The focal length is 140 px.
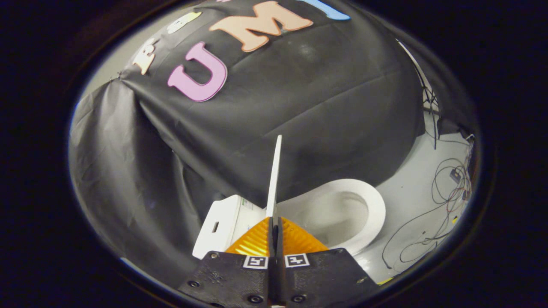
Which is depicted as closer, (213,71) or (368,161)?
(213,71)

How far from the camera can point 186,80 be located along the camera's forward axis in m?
0.396

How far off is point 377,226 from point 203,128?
0.736m

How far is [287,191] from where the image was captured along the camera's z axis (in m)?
0.663

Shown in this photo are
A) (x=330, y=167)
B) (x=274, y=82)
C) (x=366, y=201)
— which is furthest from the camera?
(x=330, y=167)

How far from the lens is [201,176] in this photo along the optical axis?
1.969ft

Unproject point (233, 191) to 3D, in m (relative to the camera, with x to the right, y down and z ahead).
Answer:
(-0.219, 0.196, 0.629)

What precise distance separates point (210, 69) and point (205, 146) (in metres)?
0.402

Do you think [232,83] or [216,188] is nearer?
[232,83]

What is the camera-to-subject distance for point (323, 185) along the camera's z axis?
1.518 feet

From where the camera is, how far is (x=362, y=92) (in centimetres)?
37.6

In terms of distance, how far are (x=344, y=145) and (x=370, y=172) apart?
0.233m

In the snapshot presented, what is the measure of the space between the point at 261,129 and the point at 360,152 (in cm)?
42.2

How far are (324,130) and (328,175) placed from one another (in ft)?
0.777

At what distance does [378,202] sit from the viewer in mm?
268

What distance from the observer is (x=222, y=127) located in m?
0.524

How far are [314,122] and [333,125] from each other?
0.238ft

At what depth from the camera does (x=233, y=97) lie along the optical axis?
0.451 metres

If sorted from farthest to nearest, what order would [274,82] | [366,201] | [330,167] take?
[330,167], [274,82], [366,201]

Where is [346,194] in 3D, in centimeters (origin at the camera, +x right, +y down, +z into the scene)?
(21.2, 13.3, 37.4)

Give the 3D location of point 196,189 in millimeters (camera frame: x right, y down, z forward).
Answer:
(-382, 174, 547)

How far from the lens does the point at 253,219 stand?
16.31 inches

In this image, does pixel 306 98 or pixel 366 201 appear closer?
pixel 366 201
